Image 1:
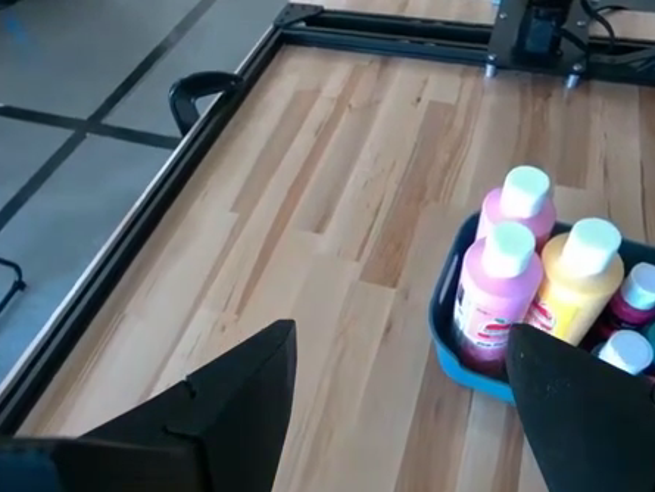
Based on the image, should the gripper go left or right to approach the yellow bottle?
right
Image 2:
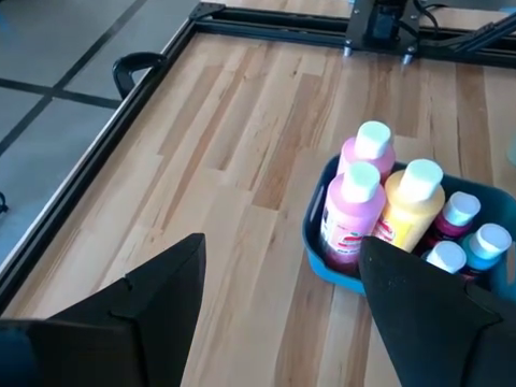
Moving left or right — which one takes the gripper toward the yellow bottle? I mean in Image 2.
right
